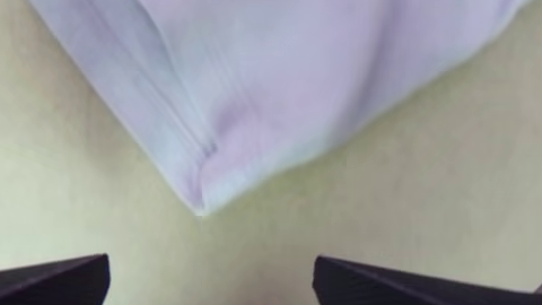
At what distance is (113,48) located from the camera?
0.401 ft

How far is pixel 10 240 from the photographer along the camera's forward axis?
12.5 centimetres

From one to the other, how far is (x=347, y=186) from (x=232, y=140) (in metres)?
0.06

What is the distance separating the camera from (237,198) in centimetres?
15.1

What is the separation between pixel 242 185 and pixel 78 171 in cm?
6.2

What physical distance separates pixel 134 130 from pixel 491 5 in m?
0.18

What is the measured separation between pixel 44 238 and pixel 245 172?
83 millimetres

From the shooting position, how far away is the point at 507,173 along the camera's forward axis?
0.20 meters

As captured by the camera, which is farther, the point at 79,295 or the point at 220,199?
the point at 220,199

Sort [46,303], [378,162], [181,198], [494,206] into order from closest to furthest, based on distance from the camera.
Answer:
[46,303] → [181,198] → [378,162] → [494,206]

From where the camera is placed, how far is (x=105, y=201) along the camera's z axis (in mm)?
135

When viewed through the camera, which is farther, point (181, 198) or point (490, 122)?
point (490, 122)

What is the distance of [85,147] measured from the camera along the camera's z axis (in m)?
0.13

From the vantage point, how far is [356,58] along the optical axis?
0.15 metres

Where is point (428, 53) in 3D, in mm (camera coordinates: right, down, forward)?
(72, -44, 163)

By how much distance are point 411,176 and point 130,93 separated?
0.13m

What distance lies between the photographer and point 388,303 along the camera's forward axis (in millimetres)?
74

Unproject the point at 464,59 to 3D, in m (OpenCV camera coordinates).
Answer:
(0.096, -0.045, 0.171)

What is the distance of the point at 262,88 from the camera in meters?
0.14

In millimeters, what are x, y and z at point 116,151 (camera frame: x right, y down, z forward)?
(-55, 0, 132)

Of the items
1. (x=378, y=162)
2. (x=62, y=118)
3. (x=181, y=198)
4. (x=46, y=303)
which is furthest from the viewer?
(x=378, y=162)

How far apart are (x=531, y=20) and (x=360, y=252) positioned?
16.9 cm

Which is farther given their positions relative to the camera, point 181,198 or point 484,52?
point 484,52
